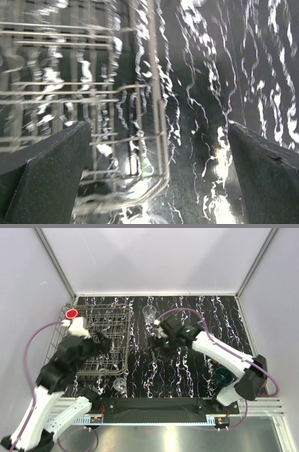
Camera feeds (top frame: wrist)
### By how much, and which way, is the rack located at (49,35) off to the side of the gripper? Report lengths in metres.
The sideways correction needed to align the end effector with the rack located at (49,35) is 0.191 metres to the left.

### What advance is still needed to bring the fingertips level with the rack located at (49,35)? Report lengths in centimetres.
The gripper's remaining advance to be level with the rack located at (49,35) is 27.8 centimetres.

